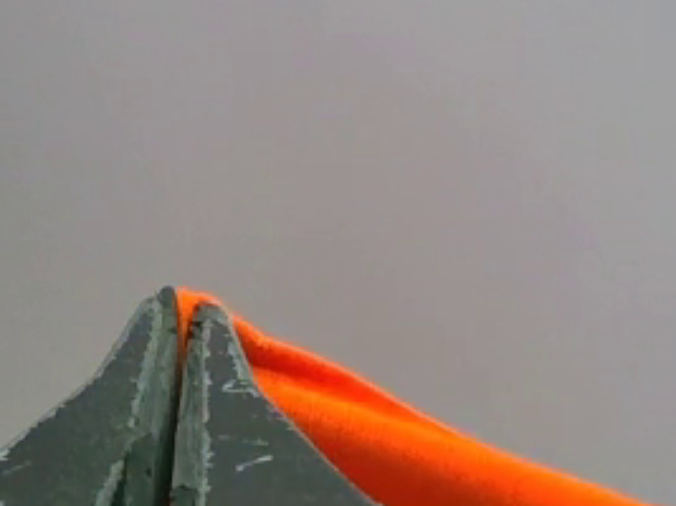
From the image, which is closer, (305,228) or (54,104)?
(54,104)

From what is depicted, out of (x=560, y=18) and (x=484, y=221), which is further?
(x=484, y=221)

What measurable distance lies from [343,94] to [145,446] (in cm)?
63.2

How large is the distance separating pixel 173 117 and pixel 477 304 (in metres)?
0.27

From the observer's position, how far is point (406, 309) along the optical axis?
0.78m

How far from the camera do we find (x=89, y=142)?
70.4cm

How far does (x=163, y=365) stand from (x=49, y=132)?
2.037 ft

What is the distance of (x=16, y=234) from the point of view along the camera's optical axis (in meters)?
0.72

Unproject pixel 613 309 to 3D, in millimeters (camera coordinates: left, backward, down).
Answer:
(-211, -795, 43)

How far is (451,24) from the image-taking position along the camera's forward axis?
0.70 m

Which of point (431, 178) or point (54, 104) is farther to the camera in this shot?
point (431, 178)

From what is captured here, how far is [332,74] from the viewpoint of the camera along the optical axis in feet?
2.31

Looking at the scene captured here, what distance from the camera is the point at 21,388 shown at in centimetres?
76.9

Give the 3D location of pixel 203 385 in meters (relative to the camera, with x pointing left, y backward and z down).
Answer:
(0.015, -0.106, 0.014)

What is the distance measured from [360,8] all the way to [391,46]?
0.04 meters

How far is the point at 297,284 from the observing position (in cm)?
76.1

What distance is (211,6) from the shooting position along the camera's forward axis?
67.7cm
